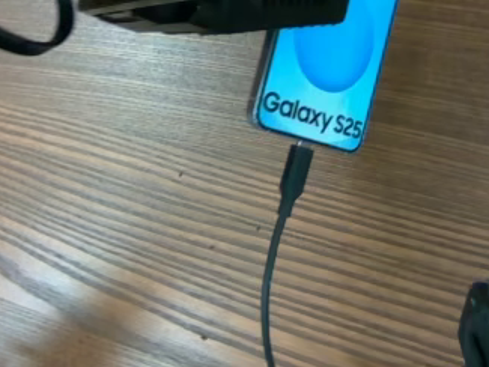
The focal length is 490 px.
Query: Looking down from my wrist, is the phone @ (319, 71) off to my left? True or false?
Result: False
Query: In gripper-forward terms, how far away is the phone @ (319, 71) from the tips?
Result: 14.8 centimeters
